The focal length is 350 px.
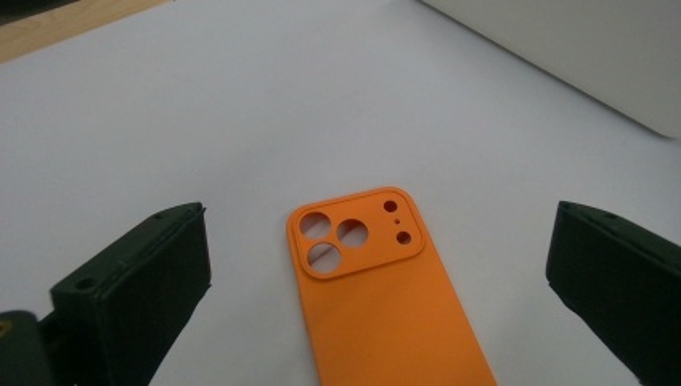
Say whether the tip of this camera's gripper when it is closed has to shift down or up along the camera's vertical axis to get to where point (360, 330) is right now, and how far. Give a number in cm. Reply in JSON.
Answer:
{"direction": "down", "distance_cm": 5.7}

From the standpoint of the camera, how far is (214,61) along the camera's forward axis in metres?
0.277

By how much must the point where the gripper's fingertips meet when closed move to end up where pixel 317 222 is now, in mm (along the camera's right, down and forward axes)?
(-23, 10, 89)

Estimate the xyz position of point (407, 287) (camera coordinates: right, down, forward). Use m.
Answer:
(0.033, 0.047, 0.175)

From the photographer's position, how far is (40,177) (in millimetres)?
214

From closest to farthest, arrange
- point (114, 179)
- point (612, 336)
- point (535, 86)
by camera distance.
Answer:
point (612, 336)
point (114, 179)
point (535, 86)

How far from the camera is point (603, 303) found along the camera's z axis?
74 millimetres

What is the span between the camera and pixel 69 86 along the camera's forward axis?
0.847 feet

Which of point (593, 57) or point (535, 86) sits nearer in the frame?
point (593, 57)

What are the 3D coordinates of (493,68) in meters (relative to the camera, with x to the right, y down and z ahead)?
(0.124, -0.101, 0.282)

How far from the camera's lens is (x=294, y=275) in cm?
18.6

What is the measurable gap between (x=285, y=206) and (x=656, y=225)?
22.5 centimetres

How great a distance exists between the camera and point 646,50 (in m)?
0.219

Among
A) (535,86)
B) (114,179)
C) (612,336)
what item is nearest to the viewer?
(612,336)

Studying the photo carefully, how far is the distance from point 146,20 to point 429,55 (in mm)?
248

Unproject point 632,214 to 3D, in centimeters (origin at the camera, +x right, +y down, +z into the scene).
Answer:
(17.9, 1.3, 21.3)

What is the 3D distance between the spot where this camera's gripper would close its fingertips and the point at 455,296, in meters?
0.088

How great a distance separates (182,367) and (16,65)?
0.274 meters

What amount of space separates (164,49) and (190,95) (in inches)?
2.48

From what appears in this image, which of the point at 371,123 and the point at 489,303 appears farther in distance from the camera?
the point at 371,123

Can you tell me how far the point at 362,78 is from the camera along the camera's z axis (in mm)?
271

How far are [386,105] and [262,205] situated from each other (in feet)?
0.385

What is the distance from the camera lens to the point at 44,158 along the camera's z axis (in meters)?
0.222

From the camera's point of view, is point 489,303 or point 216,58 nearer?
point 489,303

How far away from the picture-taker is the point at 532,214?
0.692 feet

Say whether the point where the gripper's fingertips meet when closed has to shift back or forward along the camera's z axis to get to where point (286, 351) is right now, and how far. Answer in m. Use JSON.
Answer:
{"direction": "forward", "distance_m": 0.053}

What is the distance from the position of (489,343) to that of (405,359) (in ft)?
0.150
